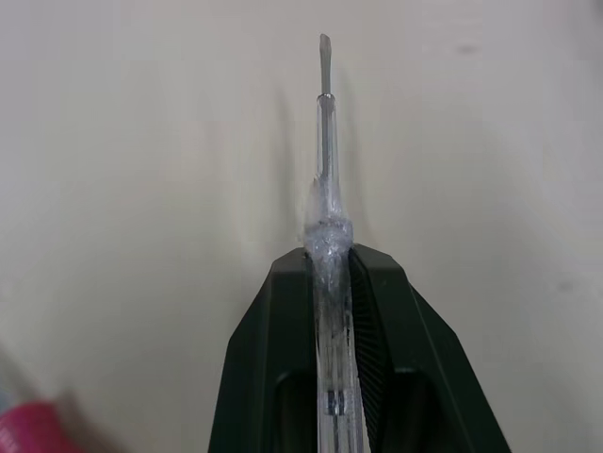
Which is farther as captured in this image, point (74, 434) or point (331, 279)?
point (74, 434)

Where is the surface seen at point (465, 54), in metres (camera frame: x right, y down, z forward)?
(0.067, -0.070, 0.150)

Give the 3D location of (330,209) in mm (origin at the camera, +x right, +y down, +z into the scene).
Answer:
(8, -5, 109)

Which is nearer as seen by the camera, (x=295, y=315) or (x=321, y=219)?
(x=295, y=315)

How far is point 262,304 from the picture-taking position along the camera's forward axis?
0.233 feet

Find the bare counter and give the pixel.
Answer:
(141, 142)

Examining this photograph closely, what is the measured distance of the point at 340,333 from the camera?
3.41 inches

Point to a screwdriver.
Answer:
(324,142)

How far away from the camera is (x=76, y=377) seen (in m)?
0.12

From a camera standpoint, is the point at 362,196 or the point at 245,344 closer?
the point at 245,344

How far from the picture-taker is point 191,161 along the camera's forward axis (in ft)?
0.46

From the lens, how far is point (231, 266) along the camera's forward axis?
0.13 meters

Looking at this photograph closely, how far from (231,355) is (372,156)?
9.6 centimetres

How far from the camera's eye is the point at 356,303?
0.08 meters

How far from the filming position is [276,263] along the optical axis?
0.278ft

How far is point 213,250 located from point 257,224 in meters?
0.02

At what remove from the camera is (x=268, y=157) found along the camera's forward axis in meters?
0.14

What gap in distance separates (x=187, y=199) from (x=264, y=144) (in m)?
0.04

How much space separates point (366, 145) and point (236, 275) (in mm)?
67
